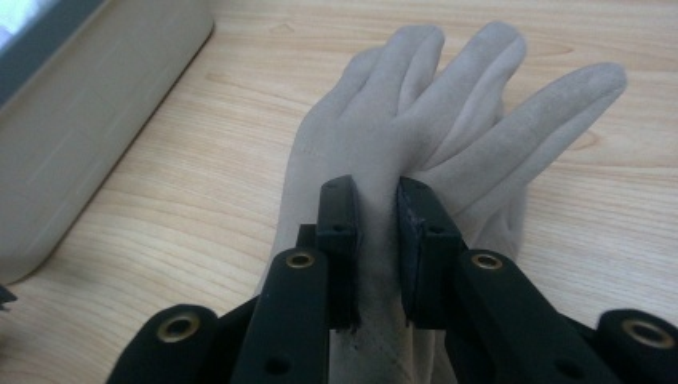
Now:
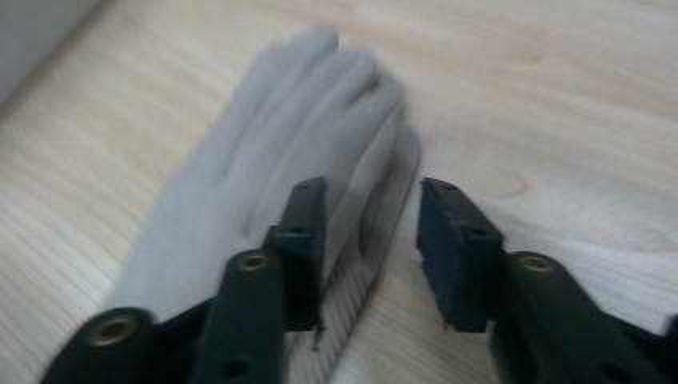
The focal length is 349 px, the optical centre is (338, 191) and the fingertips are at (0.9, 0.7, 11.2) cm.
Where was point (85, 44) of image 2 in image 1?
[176, 101]
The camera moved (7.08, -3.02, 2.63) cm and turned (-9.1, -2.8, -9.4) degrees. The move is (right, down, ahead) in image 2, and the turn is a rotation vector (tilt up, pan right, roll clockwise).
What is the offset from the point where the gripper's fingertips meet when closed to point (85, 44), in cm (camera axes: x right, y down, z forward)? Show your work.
Same point in image 1: (176, 101)
Lens distortion: small
Without the rotation = (176, 101) rotated by (9.1, 2.8, 9.4) degrees = (209, 16)
Parallax in x = 209 - 85 = 124 px
Pixels from centre = 209 - 338 = -129 px
Depth = (focal length * move right - pixels from centre * move ahead) / parallax = (349 * 7.08 - (-129) * 2.63) / 124 = (2470.92 - (-339.27)) / 124 = 2810.19 / 124 = 22.7 cm
Right of the camera ≈ -16.6 cm
Down from the camera ≈ -9.7 cm
Offset = (right, down, depth) - fingertips = (-16.6, -9.7, 22.7) - (0.9, 0.7, 11.2) = (-17.5, -10.4, 11.5) cm
Between the fingers? no
